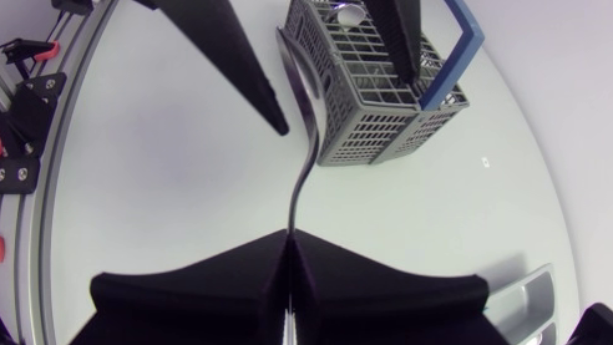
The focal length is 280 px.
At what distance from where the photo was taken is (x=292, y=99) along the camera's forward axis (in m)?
0.36

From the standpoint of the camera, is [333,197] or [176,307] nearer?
[176,307]

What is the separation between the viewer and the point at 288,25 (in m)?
0.35

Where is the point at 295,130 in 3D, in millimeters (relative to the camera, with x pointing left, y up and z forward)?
(13, 51, 337)

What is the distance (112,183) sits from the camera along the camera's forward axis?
25.0 centimetres

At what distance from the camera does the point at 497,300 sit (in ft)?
1.00

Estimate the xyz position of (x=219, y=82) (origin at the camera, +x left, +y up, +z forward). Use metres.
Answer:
(0.111, 0.115, 0.339)

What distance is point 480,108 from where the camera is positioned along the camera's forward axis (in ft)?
1.56

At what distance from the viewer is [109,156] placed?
10.25 inches

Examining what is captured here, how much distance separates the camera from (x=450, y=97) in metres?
0.26

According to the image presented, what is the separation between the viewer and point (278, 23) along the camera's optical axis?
1.381 ft

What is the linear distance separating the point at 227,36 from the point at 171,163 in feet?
0.82

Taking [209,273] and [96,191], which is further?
[96,191]

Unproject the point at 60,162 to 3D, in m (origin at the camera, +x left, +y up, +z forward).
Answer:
(0.284, 0.008, 0.236)

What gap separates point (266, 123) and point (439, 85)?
0.657 ft

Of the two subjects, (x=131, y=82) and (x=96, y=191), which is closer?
(x=96, y=191)

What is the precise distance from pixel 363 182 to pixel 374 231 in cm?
5.9

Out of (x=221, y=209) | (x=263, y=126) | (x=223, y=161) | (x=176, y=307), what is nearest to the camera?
(x=176, y=307)

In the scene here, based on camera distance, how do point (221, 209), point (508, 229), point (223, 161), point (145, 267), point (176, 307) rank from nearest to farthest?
1. point (176, 307)
2. point (145, 267)
3. point (221, 209)
4. point (223, 161)
5. point (508, 229)

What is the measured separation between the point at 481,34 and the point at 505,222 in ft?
1.09

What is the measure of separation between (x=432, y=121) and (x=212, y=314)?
286mm

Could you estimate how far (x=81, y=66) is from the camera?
0.28 m

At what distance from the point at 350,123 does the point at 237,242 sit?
0.15 metres
